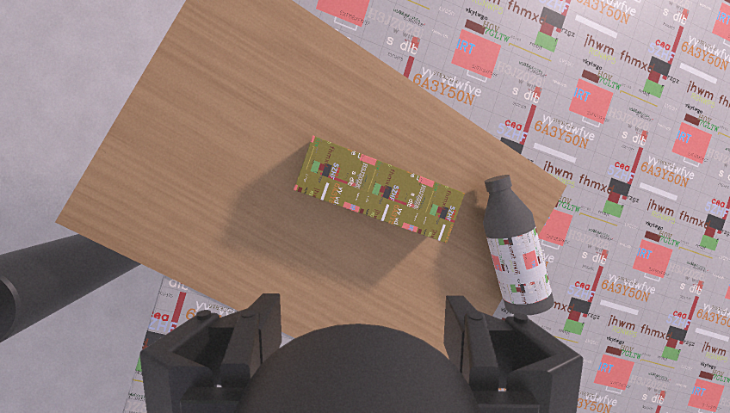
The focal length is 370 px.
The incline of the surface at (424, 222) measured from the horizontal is 0 degrees.
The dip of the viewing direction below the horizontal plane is 79 degrees.
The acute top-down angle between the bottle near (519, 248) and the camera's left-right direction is 73 degrees.
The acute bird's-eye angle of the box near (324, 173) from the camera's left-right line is 20 degrees.
